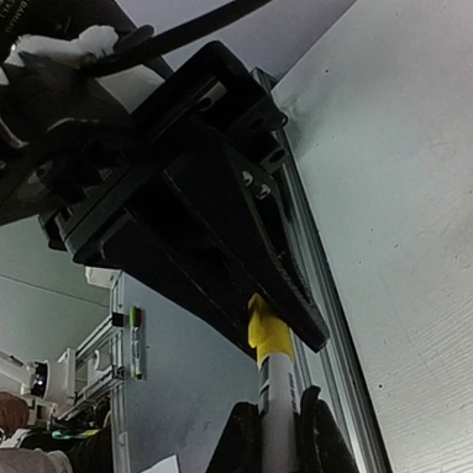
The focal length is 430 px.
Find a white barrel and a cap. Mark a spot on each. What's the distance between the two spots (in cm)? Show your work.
White barrel: at (276, 384), depth ~ 10.1 cm
Cap: at (266, 332), depth ~ 12.7 cm
Gap in the image plane ~ 0.7 cm
Depth gap = 12.7 - 10.1 = 2.6 cm
Distance = sqrt(gap in the image plane**2 + depth gap**2) = sqrt(0.7**2 + 2.6**2) = 2.7 cm
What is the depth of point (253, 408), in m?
0.084
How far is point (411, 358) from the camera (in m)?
0.344
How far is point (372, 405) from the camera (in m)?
0.360
